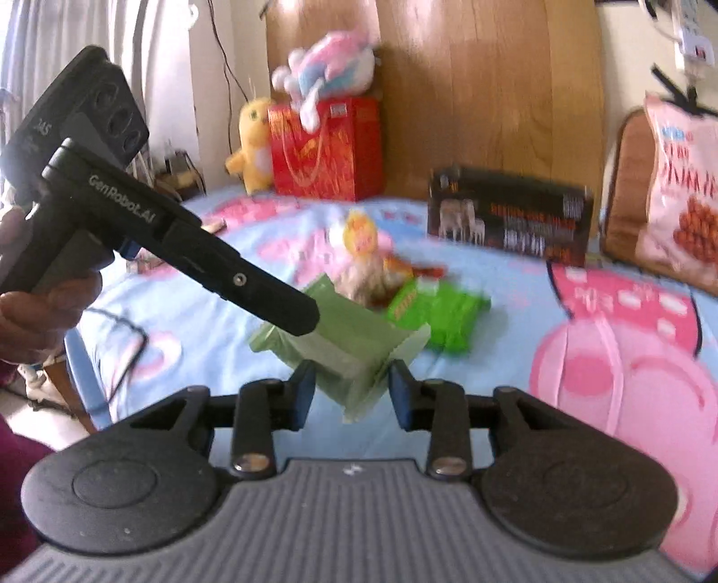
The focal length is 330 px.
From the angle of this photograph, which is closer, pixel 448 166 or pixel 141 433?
pixel 141 433

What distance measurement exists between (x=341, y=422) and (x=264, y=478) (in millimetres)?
127

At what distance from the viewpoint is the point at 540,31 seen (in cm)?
33.8

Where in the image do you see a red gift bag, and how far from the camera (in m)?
(328, 153), 0.568 m

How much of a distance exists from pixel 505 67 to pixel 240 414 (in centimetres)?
58.0

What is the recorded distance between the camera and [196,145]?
30.83 inches

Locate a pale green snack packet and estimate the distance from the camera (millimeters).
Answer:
(346,350), 133 millimeters

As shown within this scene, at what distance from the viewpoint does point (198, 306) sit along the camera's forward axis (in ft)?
0.95

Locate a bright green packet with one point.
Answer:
(449, 314)

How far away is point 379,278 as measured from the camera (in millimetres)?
258

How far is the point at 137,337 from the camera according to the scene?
250mm

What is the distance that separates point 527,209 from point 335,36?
1.506 feet

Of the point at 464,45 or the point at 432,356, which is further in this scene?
the point at 464,45

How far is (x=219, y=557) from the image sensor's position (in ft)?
0.11

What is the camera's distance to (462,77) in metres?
0.46

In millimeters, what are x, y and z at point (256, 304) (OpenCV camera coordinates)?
(-32, 6, 112)

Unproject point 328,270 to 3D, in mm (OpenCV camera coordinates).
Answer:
(-21, -17, 337)

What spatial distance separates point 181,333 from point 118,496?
9.40 inches

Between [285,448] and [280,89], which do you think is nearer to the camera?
[285,448]

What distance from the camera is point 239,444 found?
6.2 cm
